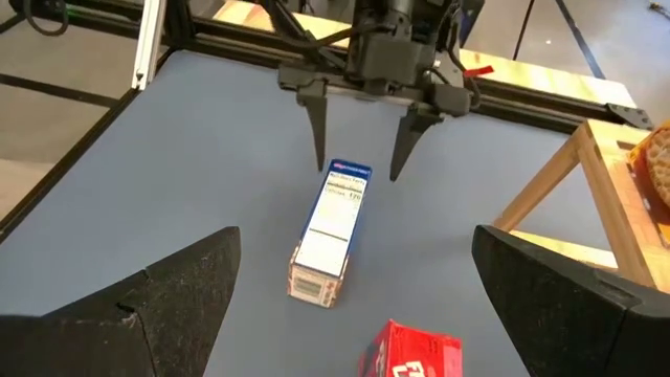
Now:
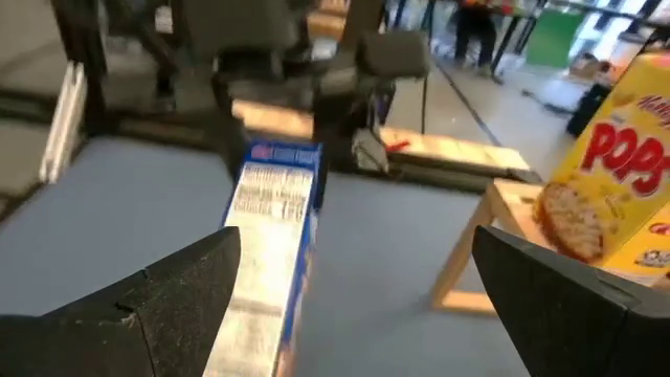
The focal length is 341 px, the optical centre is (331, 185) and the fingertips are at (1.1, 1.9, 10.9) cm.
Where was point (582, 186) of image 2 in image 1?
out of view
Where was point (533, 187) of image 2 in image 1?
[636, 131]
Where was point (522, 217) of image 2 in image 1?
[615, 164]
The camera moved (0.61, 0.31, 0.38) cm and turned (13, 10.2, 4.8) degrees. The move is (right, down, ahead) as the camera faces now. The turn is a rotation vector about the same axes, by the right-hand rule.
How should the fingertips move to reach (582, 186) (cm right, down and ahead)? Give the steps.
Match in image 1: out of view, so can't triangulate
Depth by eye ~ 21.3 cm
Right of the camera ~ 16.0 cm
Down from the camera ~ 0.1 cm
From the fingertips = (right, down, depth) - fingertips = (16.0, 0.1, 21.3) - (1.1, 1.9, 10.9) = (14.9, -1.8, 10.4) cm
Between the fingers? no
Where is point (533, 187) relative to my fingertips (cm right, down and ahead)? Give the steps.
Match in image 1: (636, 131)
Lens distortion: small
With the camera's turn undone = (636, 131) rotated by (-13, -10.2, -4.8) degrees = (536, 191)
Disparity in y = 191 - 187 = 4 px, too small to triangulate
Depth by eye ~ 29.3 cm
Right of the camera ~ 17.6 cm
Down from the camera ~ 0.2 cm
From the fingertips = (right, down, depth) - fingertips = (17.6, 0.2, 29.3) - (1.1, 1.9, 10.9) = (16.5, -1.7, 18.4) cm
Between the fingers? no
